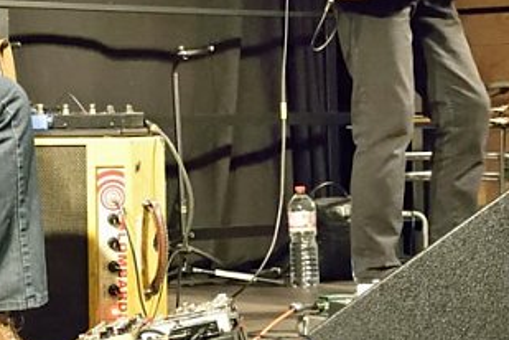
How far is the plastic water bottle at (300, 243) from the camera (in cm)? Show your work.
Edge pixels: (302, 184), (305, 289)
Actual size ≈ 35.5 cm
Apparent size = √((305 − 302)² + (289 − 184)²) = 105 px
Focal length ≈ 1670 px
Distance = focal length × actual size ÷ apparent size = 1670 × 35.5 ÷ 105 = 564.6 cm
